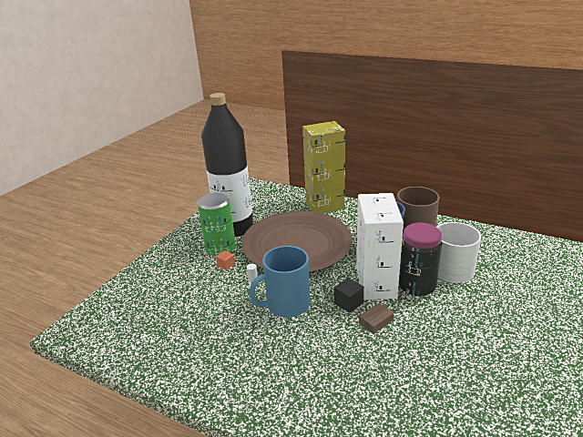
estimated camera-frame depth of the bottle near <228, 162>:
99.8 centimeters
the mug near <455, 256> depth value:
88.8 centimeters
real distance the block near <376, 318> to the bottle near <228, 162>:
43.1 centimeters
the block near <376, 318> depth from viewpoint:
82.4 centimeters
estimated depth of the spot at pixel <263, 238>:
106.8 centimeters
